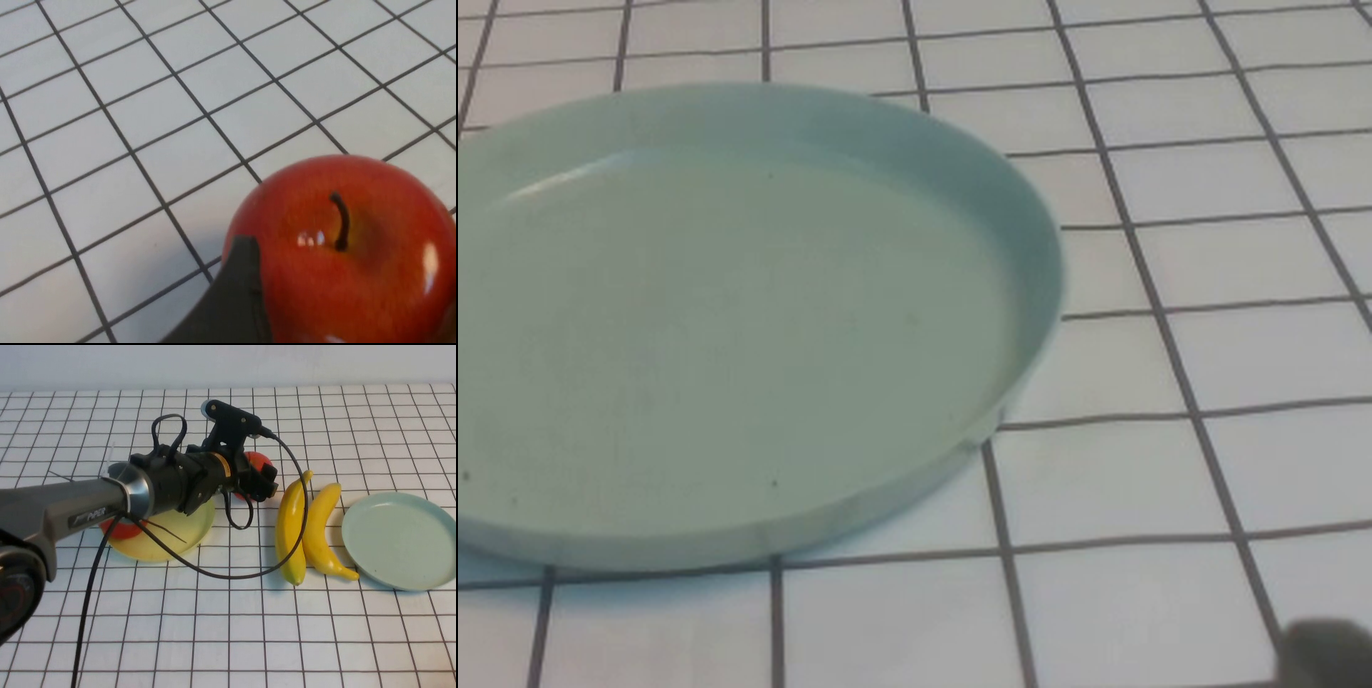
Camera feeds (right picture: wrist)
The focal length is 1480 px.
Query: Pick the farther one: the point at 560,110 or the point at 903,585. Answer in a sentence.
Result: Seen from the camera, of the point at 560,110 and the point at 903,585 the further one is the point at 560,110.
Query: Tell me the distance from the viewpoint to the pale blue-green plate at 677,315. (in millimetres) A rough figure will do. Answer in a sentence.
Result: The distance between the lens and the pale blue-green plate at 677,315 is 372mm.
Query: What's the distance to the point at 701,75 from the camera position? (in millimetres) A rough figure will do. Answer in a sentence.
Result: Along the camera's viewing axis, the point at 701,75 is 477mm out.
Query: In this picture, how far from the camera is the point at 630,65? (in millimetres) A rough figure will do. Answer in a sentence.
Result: The camera sees the point at 630,65 at a depth of 482mm.
